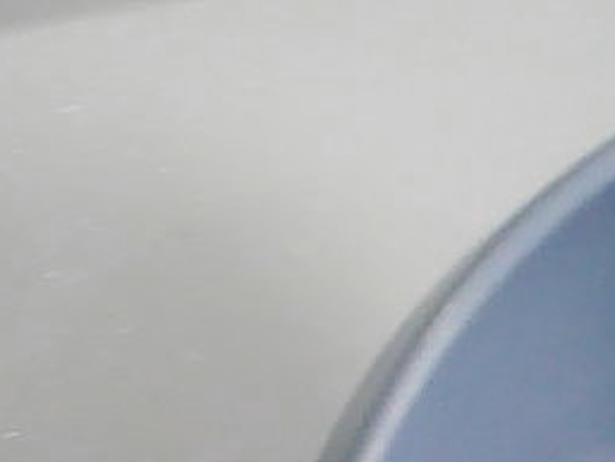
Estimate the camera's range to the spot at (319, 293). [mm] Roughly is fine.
272

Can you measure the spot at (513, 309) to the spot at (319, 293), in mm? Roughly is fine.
136

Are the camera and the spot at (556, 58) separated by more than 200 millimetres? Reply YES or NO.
YES.

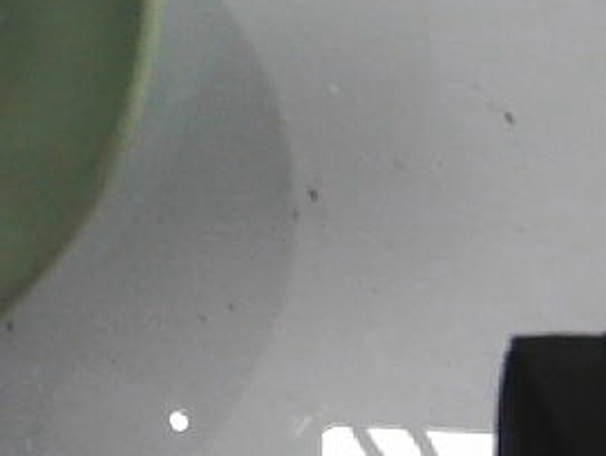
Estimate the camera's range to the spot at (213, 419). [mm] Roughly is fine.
234

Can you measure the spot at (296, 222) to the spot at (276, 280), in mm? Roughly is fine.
13

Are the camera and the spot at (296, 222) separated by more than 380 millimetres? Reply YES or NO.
NO.

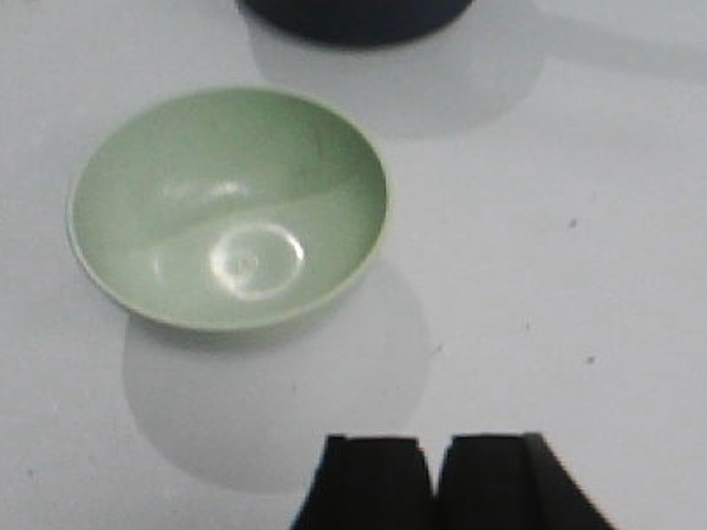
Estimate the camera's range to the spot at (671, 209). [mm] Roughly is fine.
448

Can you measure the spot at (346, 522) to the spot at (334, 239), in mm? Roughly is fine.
342

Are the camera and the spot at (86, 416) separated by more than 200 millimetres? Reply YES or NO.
YES.

